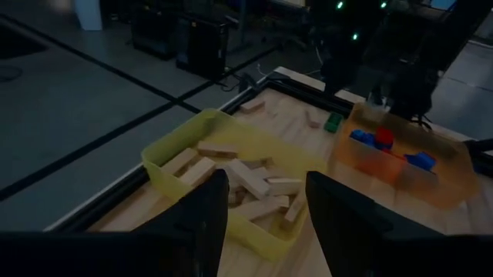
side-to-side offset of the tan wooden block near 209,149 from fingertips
About 85 millimetres left.

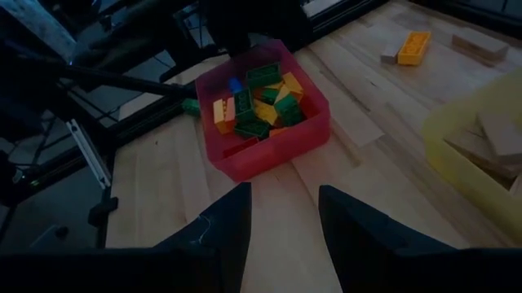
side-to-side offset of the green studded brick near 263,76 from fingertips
About 11 millimetres left.

